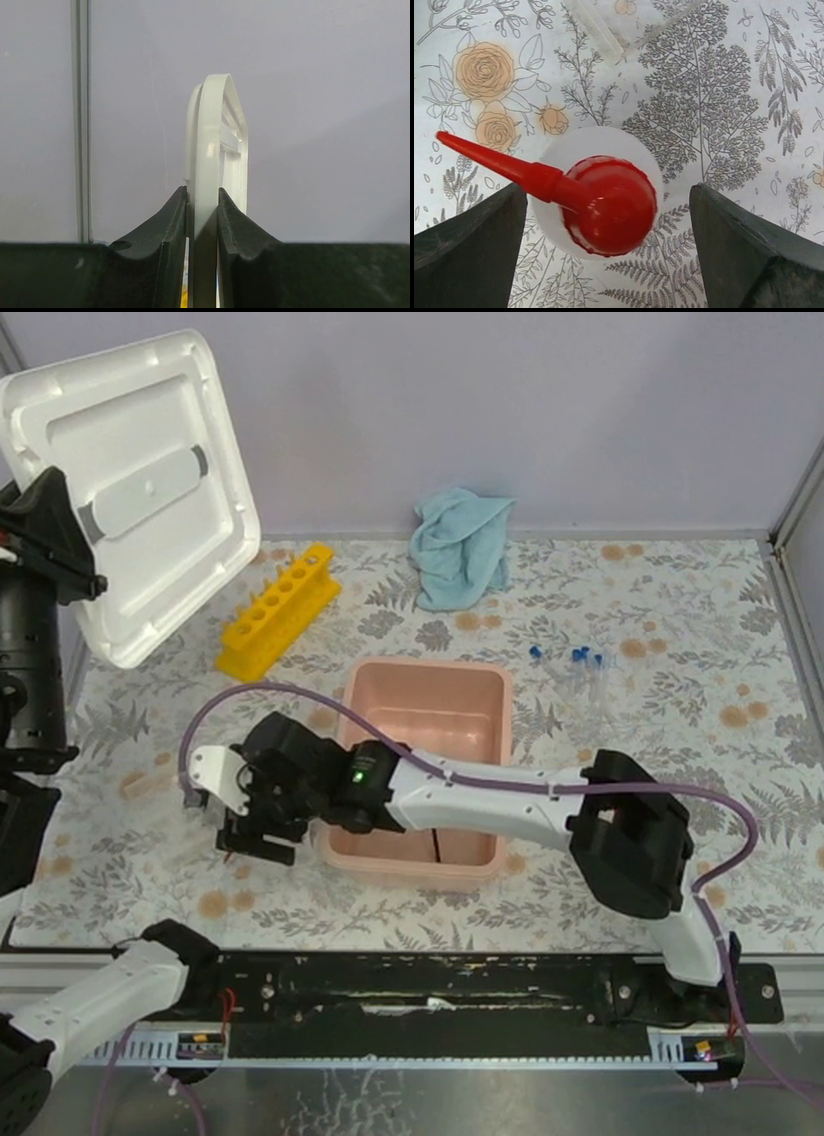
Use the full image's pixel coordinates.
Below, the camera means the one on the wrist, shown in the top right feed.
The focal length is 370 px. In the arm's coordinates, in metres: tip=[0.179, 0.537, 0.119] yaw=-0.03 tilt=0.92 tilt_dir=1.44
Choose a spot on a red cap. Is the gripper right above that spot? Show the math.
Red cap: pixel (611, 206)
Spot straight below the gripper: (607, 191)
Error right in the picture ~ -0.002 m
Error up in the picture ~ -0.002 m
Picture right, in the arm's axes = (cos(yaw), sin(yaw)) = (cos(-0.03), sin(-0.03)) = (1.000, -0.030)
Picture up, in the arm's axes = (-sin(yaw), cos(yaw)) = (0.030, 1.000)
Move = error right * picture right + error up * picture up = -0.002 * (1.000, -0.030) + (-0.002) * (0.030, 1.000) = (-0.002, -0.002) m
Goal = tip + move = (0.179, 0.537) + (-0.002, -0.002) = (0.177, 0.535) m
Length of the move = sqrt((-0.002)**2 + (-0.002)**2) = 0.003 m
Lined up (within 0.02 m)? 0.003 < 0.02, so yes
